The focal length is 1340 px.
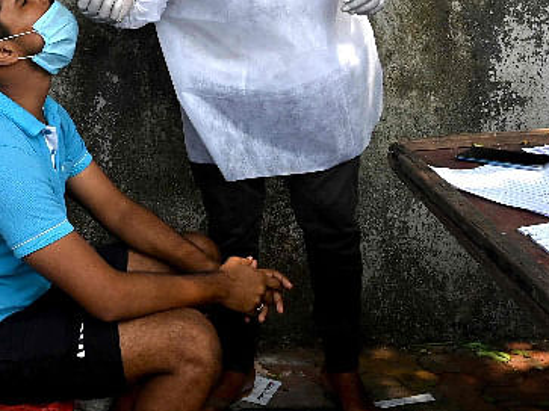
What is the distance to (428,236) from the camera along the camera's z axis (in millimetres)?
4039

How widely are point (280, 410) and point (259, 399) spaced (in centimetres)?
8

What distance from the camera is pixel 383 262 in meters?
4.05

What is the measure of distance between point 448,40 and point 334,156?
732mm

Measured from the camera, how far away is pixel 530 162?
287cm

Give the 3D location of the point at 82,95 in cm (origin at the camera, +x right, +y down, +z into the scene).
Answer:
(-56, -32, 384)

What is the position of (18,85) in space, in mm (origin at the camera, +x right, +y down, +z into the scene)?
(-529, -248, 2731)

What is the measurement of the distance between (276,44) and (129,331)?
85 centimetres

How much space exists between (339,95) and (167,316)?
2.56 feet

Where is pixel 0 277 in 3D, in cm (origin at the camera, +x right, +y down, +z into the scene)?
(-59, 15, 284)

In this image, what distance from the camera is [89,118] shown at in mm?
3864

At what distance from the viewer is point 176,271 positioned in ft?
10.4

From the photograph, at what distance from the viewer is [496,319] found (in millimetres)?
4138

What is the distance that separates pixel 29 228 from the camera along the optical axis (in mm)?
2644

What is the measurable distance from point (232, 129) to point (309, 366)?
95 cm

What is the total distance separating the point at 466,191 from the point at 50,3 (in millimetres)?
930

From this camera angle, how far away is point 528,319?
4.13m

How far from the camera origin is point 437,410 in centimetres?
369
